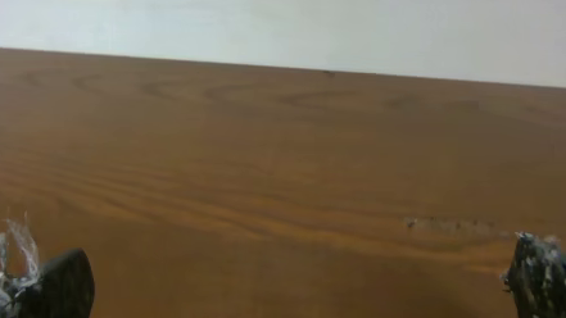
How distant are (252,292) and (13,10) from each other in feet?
2.226

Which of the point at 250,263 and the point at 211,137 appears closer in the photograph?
the point at 250,263

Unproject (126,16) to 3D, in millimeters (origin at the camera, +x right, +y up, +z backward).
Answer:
(-246, 226, -647)

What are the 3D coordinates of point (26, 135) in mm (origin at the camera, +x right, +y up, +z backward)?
(-291, 27, -474)

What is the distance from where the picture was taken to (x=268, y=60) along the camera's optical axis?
63.3 cm

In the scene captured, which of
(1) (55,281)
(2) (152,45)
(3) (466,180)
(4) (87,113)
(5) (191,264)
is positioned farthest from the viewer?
(2) (152,45)

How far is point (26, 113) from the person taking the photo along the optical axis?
1.703 feet

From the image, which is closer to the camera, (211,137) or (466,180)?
(466,180)

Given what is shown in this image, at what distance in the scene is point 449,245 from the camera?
1.075ft

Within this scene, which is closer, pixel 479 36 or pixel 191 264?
pixel 191 264

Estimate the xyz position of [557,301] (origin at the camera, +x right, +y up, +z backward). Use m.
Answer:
(0.052, -0.027, -0.078)

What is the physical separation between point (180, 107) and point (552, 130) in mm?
444

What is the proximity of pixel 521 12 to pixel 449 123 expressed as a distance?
0.618ft

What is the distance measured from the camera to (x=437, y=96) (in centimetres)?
54.0

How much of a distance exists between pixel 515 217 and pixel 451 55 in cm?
29.2

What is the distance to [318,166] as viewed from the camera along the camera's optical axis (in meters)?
0.419

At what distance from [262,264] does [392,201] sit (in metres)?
0.132

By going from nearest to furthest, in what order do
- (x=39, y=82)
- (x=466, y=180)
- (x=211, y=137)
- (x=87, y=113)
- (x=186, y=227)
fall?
(x=186, y=227) < (x=466, y=180) < (x=211, y=137) < (x=87, y=113) < (x=39, y=82)

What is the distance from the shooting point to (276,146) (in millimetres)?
449

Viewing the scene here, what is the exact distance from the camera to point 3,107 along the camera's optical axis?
1.762 feet

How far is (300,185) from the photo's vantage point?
39.4cm

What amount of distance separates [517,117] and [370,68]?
208 millimetres

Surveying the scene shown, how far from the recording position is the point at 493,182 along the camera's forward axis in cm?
39.0
